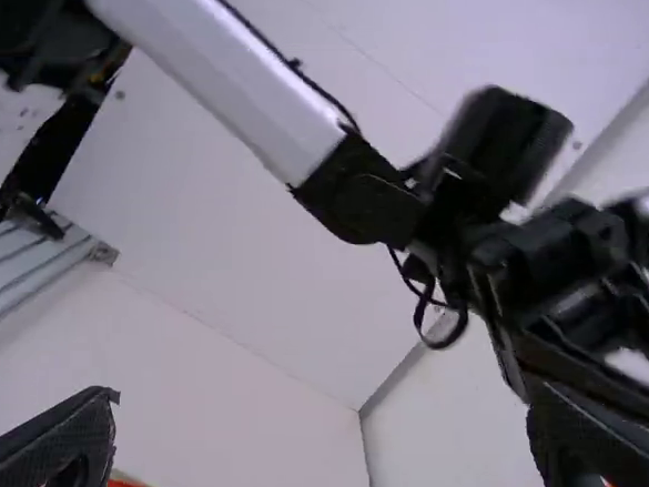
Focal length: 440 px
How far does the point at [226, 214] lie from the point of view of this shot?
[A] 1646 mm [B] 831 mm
B
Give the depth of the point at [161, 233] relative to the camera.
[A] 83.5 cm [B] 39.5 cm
A
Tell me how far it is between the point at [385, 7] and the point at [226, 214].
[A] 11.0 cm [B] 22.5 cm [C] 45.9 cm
C
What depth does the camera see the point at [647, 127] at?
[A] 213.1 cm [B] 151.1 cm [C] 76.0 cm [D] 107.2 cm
C
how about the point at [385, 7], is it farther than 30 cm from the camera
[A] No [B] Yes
B
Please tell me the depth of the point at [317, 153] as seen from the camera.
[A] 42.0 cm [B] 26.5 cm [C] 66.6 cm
B
